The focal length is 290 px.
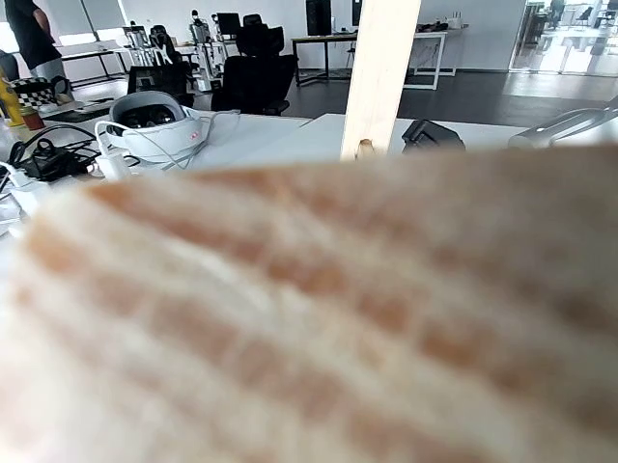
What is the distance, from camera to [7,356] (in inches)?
2.91

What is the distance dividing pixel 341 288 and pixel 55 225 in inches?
3.75

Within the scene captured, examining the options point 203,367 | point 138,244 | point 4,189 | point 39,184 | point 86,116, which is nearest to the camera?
point 203,367

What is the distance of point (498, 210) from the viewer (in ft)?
0.250

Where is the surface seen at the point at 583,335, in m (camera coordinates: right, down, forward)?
(0.057, 0.017, 0.062)

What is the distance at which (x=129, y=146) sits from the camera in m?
0.600

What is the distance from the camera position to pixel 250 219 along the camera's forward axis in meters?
0.081

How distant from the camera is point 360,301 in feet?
0.208

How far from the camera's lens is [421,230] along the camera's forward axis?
0.073 meters

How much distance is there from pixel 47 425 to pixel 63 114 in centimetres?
152.0

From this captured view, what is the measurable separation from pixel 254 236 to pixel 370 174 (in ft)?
0.126

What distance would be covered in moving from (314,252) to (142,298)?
0.144ft

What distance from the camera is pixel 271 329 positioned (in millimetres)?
62

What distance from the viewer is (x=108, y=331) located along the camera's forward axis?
0.069m

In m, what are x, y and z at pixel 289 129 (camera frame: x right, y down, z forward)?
(-0.068, -0.316, 0.744)

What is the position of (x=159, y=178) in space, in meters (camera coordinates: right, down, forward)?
(-0.055, -0.026, 0.102)

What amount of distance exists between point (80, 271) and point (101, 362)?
1.20 inches

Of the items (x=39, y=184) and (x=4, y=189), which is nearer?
(x=39, y=184)

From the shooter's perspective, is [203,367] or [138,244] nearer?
[203,367]

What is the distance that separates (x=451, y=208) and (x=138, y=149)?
2.264 feet

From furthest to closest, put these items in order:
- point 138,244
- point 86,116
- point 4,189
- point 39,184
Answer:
point 86,116, point 4,189, point 39,184, point 138,244

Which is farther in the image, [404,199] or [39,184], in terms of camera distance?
[39,184]

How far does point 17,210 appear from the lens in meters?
0.506
